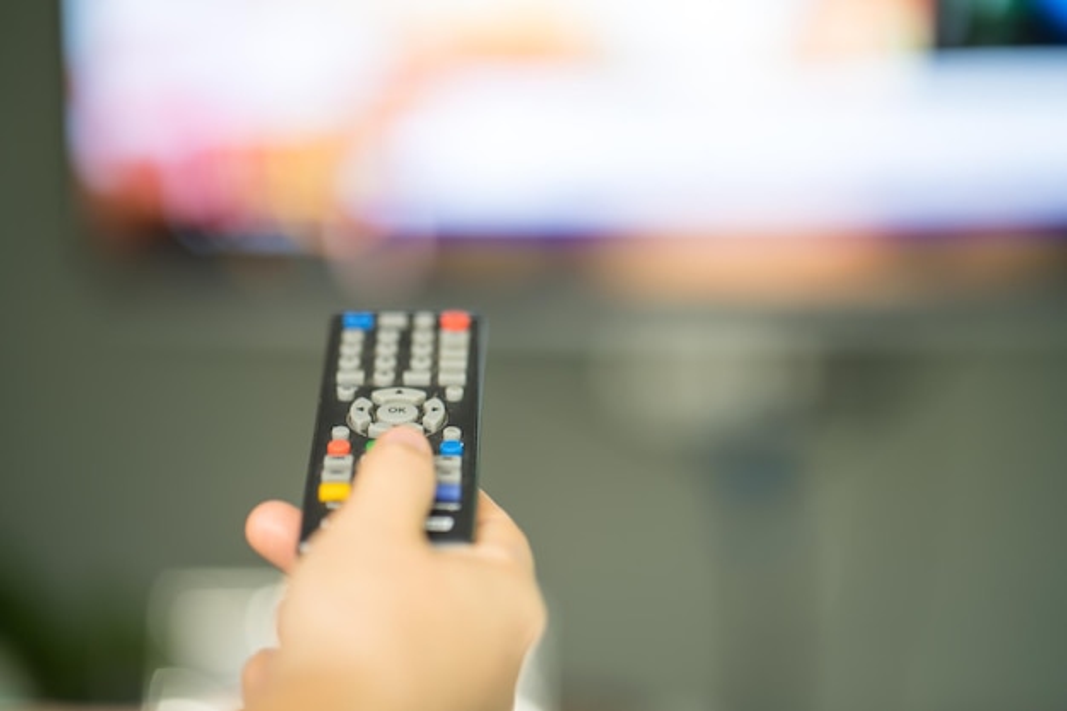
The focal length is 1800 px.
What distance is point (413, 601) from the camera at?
448 millimetres
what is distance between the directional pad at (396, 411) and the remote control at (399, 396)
7 millimetres
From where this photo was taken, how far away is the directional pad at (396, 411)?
529 millimetres
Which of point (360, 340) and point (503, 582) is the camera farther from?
point (360, 340)
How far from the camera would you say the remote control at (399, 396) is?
534 millimetres
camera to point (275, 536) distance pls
510 millimetres
